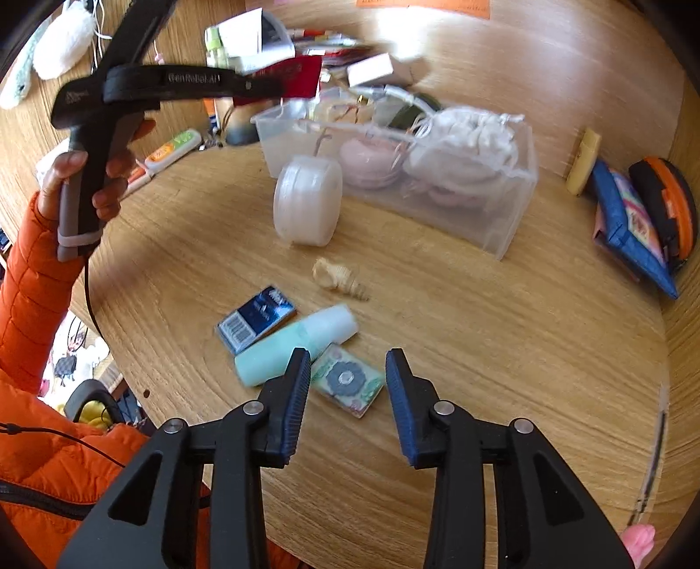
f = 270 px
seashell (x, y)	(337, 276)
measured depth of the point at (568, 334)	5.7 inches.
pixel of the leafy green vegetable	Not in view.
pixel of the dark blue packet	(256, 320)
